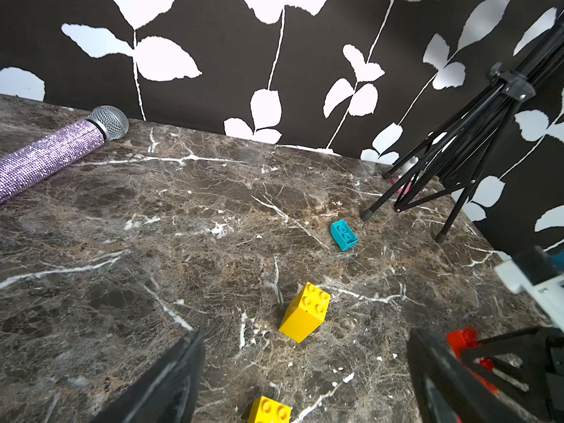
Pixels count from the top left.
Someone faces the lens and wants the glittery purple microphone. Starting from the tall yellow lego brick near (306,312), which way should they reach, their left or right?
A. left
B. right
B

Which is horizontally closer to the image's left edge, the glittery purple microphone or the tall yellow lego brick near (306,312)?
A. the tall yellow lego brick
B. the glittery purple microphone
B

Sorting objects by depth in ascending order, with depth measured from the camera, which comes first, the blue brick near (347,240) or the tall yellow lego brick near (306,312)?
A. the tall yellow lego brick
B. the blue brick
A

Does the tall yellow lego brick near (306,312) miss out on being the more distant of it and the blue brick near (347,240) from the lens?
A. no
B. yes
B

